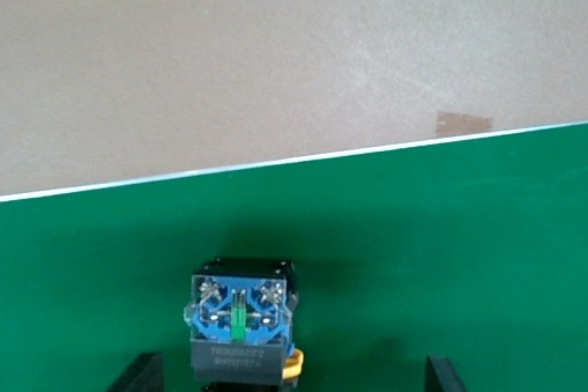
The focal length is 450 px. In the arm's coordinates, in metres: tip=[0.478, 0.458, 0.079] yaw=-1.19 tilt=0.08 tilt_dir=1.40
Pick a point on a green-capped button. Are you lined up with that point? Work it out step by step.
Green-capped button: at (238, 330)
Spot straight below the gripper: (300, 360)
Gap right in the image ≈ -0.019 m
Gap up in the image ≈ 0.017 m
Image right, in the arm's axes = (cos(yaw), sin(yaw)) = (cos(-1.19), sin(-1.19)) = (0.372, -0.928)
Image up, in the arm's axes = (-sin(yaw), cos(yaw)) = (0.928, 0.372)
Move = gap right × image right + gap up × image up = -0.019 × (0.372, -0.928) + 0.017 × (0.928, 0.372) = (0.009, 0.024) m
New position = tip + move = (0.478, 0.458) + (0.009, 0.024) = (0.487, 0.482) m
Distance to move = √(0.009² + 0.024²) = 0.026 m
Lined up (within 0.02 m)? 0.026 ≥ 0.02, so no
